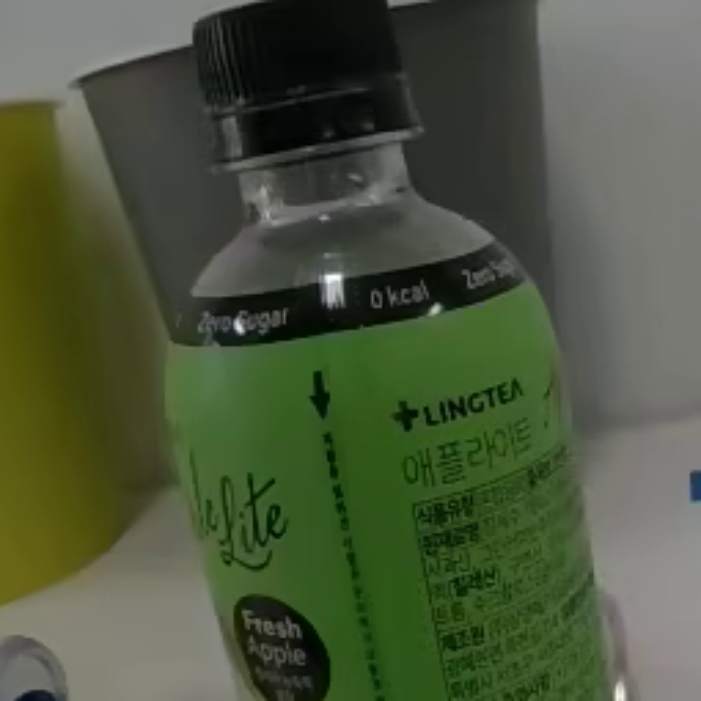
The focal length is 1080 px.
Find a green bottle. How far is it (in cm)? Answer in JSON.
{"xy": [391, 672], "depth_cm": 15.3}
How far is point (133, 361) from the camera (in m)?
0.627
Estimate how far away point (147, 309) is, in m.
0.614
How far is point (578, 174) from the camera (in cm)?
56.8
